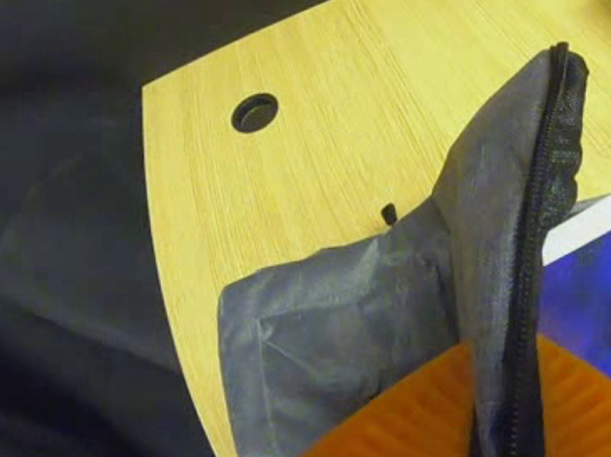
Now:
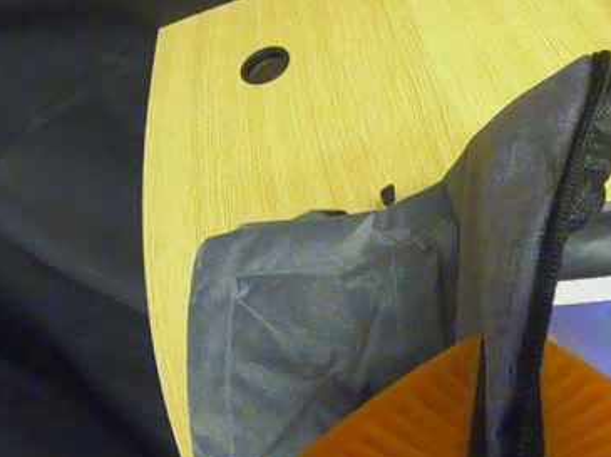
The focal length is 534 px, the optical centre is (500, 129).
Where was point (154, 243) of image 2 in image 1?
[175, 298]
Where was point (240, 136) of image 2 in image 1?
[241, 185]
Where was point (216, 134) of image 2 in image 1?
[218, 186]
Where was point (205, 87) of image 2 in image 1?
[198, 141]
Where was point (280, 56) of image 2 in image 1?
[268, 102]
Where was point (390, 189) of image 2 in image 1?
[389, 211]
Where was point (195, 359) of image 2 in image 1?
[234, 403]
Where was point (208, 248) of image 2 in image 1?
[228, 296]
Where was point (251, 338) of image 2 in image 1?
[285, 376]
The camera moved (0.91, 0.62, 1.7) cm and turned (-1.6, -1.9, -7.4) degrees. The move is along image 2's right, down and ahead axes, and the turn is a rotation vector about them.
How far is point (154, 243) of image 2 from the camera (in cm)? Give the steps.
In image 1: (175, 298)
Lens distortion: too large to triangulate
Depth by eye ≈ 41.2 cm
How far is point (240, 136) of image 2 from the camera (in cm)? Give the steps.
In image 1: (241, 185)
Lens distortion: too large to triangulate
Depth by eye ≈ 48.8 cm
